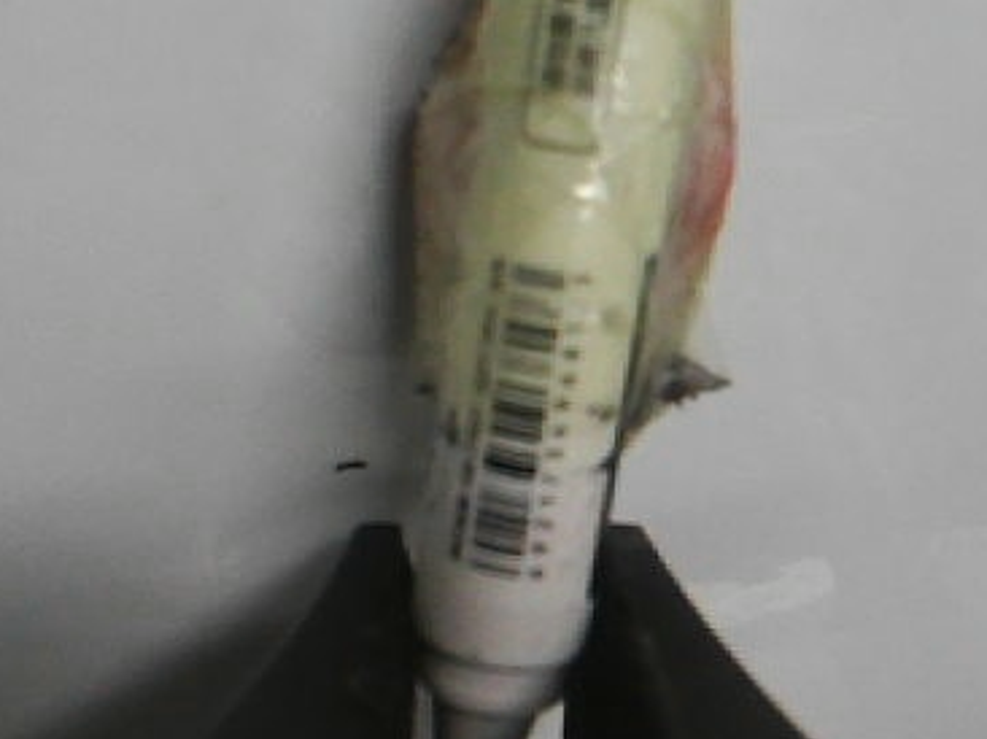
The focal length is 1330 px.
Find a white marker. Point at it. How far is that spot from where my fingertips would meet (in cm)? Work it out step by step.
Where the fingertips would meet: pixel (495, 620), depth: about 11.6 cm
White marker: pixel (567, 146), depth: about 9.5 cm
Ahead = object depth - fingertip depth = 9.5 - 11.6 = -2.1 cm
Right of the fingertips: about 0.5 cm
Down from the fingertips: about -4.0 cm
Straight-line distance = sqrt(ahead^2 + right^2 + down^2) = sqrt((-2.1)^2 + 0.5^2 + (-4.0)^2) = 4.5 cm
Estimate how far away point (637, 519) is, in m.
0.14
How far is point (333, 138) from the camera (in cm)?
11.8
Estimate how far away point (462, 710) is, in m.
0.10
